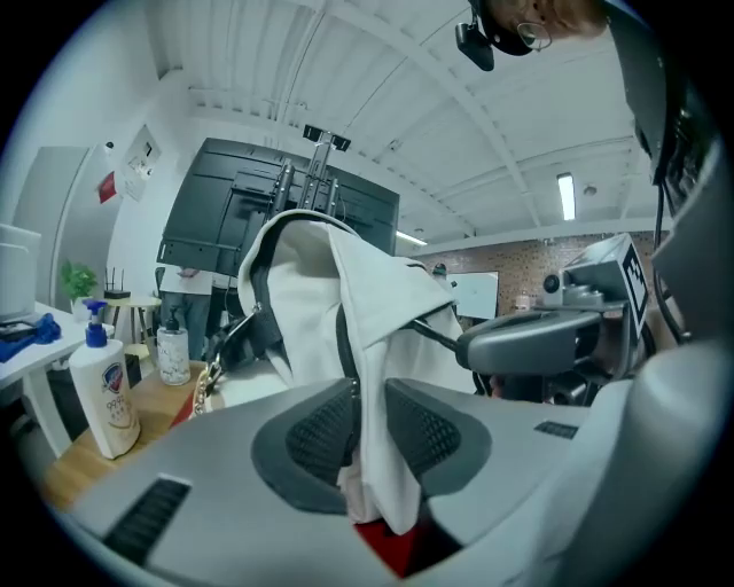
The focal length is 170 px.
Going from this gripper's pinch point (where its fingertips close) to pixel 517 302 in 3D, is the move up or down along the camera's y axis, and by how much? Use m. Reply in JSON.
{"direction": "down", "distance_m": 0.166}

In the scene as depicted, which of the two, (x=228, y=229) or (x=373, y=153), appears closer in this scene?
(x=228, y=229)

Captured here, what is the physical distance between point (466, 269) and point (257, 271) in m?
4.543

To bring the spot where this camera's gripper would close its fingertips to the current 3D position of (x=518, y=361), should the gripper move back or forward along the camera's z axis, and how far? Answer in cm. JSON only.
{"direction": "back", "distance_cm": 3.1}

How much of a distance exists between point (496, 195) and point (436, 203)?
3.575 feet

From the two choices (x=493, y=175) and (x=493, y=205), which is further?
(x=493, y=205)

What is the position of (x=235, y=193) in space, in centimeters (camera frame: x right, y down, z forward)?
(-55.9, -41.8, 58.2)

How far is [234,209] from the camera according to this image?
24.63 inches

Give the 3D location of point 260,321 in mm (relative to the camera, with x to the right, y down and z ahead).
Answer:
(-81, 24, 121)

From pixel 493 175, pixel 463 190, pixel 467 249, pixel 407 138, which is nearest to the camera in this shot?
pixel 407 138

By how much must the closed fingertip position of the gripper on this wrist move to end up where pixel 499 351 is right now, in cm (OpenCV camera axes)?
(7.2, -1.7, -2.4)

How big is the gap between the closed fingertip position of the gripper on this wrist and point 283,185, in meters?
0.774

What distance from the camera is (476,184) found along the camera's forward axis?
221.8cm

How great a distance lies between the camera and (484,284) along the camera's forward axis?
116.10 inches

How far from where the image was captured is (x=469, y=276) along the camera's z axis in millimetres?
3232

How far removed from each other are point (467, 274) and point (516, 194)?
1.779 meters

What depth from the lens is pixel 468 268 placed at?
3.822 metres

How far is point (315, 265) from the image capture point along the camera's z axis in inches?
6.43

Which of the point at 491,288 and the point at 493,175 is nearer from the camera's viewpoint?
the point at 493,175

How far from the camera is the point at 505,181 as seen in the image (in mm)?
1953

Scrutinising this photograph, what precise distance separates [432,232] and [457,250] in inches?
32.29

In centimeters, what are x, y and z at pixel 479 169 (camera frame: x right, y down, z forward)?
(161.6, -172.1, 188.9)

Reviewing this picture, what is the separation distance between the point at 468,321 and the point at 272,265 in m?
3.896

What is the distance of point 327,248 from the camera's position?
164mm

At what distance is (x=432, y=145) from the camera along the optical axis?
1.709m

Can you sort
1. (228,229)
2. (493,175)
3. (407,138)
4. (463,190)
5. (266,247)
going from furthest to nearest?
(463,190) → (493,175) → (407,138) → (228,229) → (266,247)

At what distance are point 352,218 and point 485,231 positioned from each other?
4.216 meters
